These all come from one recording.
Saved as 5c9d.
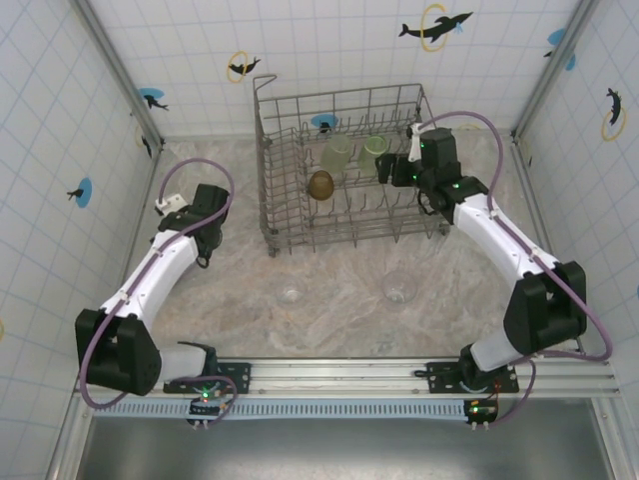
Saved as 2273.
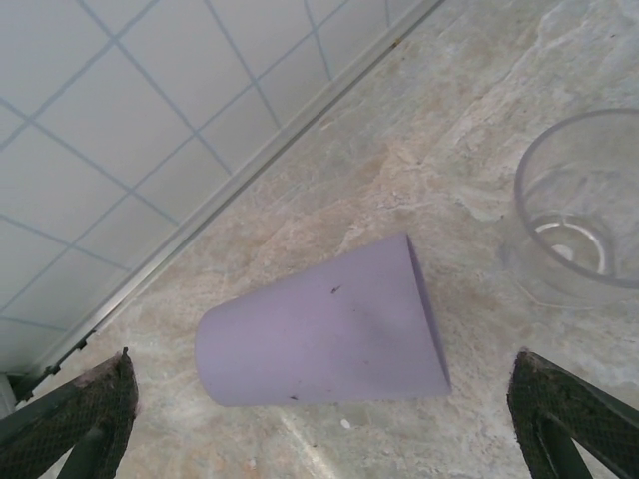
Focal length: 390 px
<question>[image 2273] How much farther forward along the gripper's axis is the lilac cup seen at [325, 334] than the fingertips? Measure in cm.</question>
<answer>6.8 centimetres from the fingertips.</answer>
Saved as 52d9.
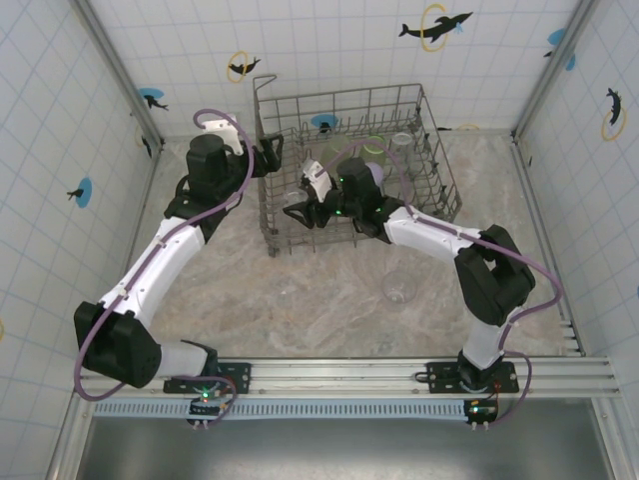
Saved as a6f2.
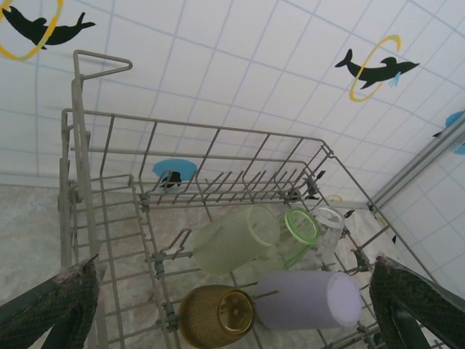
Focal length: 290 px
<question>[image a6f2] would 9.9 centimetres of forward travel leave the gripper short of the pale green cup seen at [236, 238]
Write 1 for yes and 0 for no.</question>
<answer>1</answer>
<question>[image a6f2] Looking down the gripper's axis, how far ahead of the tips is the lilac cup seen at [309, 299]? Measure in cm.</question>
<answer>Roughly 16.5 centimetres ahead of the tips.</answer>
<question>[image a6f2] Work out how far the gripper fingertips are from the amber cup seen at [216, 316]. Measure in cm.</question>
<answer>About 23.3 centimetres from the amber cup seen at [216, 316].</answer>
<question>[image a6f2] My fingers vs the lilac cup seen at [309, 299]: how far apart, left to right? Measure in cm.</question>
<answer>About 9.1 centimetres right, I think.</answer>
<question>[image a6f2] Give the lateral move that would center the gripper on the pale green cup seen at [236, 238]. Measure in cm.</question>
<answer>That's 0.4 centimetres right.</answer>
